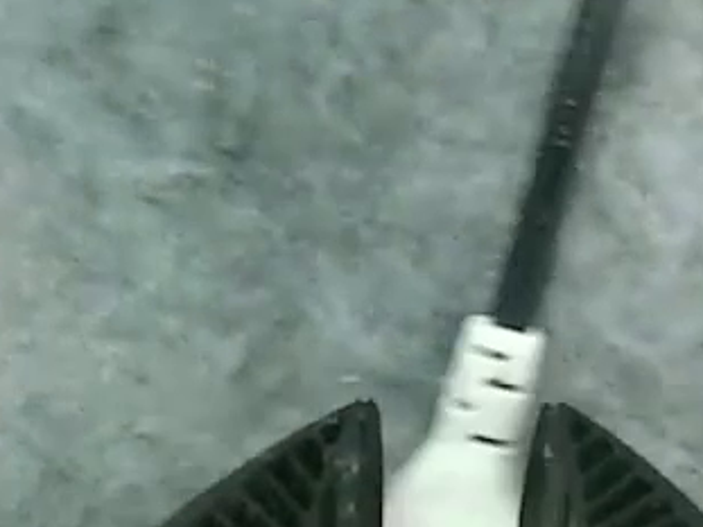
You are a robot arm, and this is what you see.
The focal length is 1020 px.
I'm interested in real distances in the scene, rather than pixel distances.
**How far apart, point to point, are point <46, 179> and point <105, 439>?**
Roughly 3.7 cm.

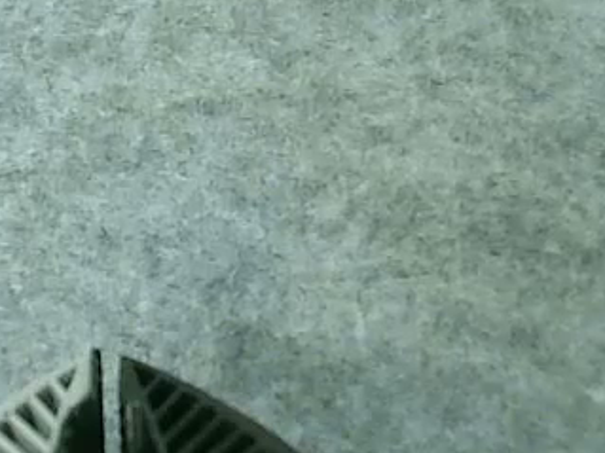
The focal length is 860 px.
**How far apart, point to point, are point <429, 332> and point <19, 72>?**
Roughly 10.8 cm.

